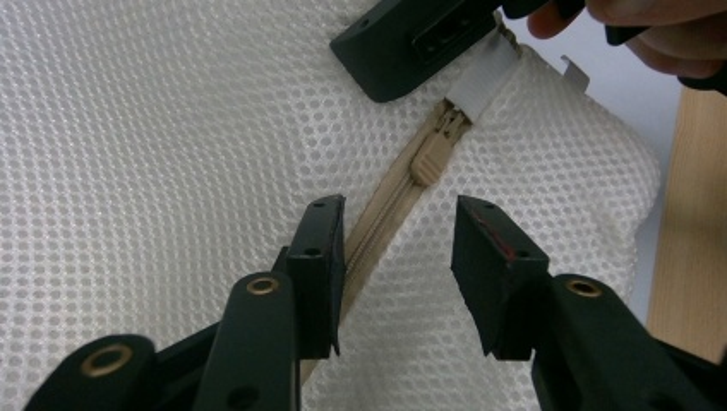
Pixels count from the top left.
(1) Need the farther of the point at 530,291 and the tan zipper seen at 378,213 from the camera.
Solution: The tan zipper seen at 378,213.
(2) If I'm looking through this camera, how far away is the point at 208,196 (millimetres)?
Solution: Roughly 135 mm from the viewpoint.
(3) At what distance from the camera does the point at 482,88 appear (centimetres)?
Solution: The depth is 14.0 cm.
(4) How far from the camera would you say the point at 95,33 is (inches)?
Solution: Around 5.2 in.
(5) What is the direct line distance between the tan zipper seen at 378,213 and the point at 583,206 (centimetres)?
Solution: They're about 7.7 cm apart.
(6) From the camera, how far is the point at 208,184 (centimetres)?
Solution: Around 13.5 cm.
